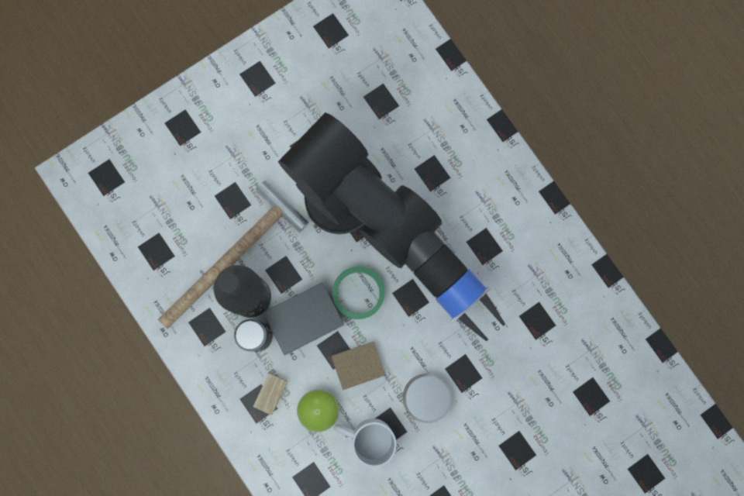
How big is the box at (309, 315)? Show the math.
True size: about 11.6 cm
Edge pixels: (273, 333), (333, 304)
Size in pixels = sqrt((333 - 273)^2 + (333 - 304)^2) = 67 px
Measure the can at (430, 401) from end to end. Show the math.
True size: about 8.5 cm
Edge pixels: (409, 380), (444, 415)
Size in pixels = sqrt((444 - 409)^2 + (415 - 380)^2) = 49 px
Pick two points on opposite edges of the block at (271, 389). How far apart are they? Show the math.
True size: about 6.4 cm
Edge pixels: (262, 410), (278, 376)
Size in pixels = sqrt((278 - 262)^2 + (410 - 376)^2) = 38 px
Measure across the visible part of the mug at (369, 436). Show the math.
True size: about 7.4 cm
Edge pixels: (353, 449), (386, 424)
Size in pixels = sqrt((386 - 353)^2 + (449 - 424)^2) = 41 px
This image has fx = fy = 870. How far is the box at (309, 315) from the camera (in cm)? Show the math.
Depth = focal length * true size / size in pixels = 870 * 11.6 / 67 = 150.6 cm
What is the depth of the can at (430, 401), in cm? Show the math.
Depth = focal length * true size / size in pixels = 870 * 8.5 / 49 = 150.9 cm
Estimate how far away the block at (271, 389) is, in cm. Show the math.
Depth = focal length * true size / size in pixels = 870 * 6.4 / 38 = 146.5 cm
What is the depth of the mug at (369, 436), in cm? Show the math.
Depth = focal length * true size / size in pixels = 870 * 7.4 / 41 = 157.0 cm
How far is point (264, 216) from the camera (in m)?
1.559
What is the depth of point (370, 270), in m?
1.552
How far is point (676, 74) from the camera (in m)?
2.620
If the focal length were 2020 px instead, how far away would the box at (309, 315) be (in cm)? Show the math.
Depth = focal length * true size / size in pixels = 2020 * 11.6 / 67 = 349.7 cm
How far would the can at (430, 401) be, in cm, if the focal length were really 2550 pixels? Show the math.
Depth = focal length * true size / size in pixels = 2550 * 8.5 / 49 = 442.3 cm
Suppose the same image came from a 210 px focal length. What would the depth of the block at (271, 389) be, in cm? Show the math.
Depth = focal length * true size / size in pixels = 210 * 6.4 / 38 = 35.4 cm
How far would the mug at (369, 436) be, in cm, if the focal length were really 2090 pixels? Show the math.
Depth = focal length * true size / size in pixels = 2090 * 7.4 / 41 = 377.2 cm
